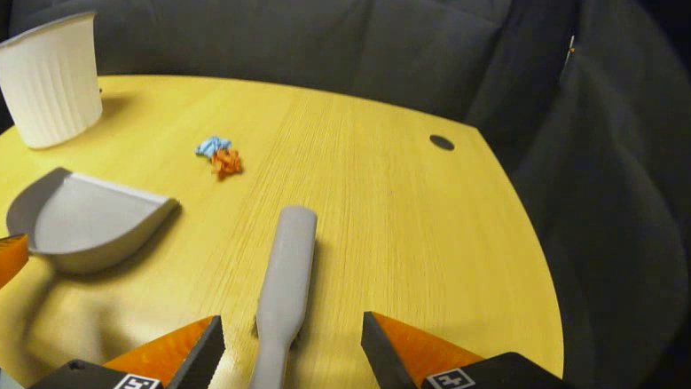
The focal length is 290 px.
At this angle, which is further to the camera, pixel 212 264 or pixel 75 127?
pixel 75 127

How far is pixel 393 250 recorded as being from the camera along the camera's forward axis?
0.927ft

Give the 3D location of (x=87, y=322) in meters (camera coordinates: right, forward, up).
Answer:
(-0.206, 0.137, -0.124)

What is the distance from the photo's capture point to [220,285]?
21.0 centimetres

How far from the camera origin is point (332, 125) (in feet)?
1.55

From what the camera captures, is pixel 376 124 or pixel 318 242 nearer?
pixel 318 242

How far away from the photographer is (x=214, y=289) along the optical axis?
0.20 m

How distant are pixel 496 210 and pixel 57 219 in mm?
579

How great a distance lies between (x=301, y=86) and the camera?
60.6 centimetres

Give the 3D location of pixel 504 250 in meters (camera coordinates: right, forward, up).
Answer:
(0.208, 0.319, -0.079)

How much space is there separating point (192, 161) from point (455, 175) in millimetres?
387

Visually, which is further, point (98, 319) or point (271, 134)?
point (271, 134)

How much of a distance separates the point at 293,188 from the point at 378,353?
0.24 m

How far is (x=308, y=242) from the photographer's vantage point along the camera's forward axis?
0.703 feet

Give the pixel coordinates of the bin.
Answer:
[48, 80]

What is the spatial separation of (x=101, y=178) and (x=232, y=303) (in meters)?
0.27

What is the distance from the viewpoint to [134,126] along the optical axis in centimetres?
37.0

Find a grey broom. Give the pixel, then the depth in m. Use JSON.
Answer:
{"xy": [280, 297], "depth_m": 0.170}

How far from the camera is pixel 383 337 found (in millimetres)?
113
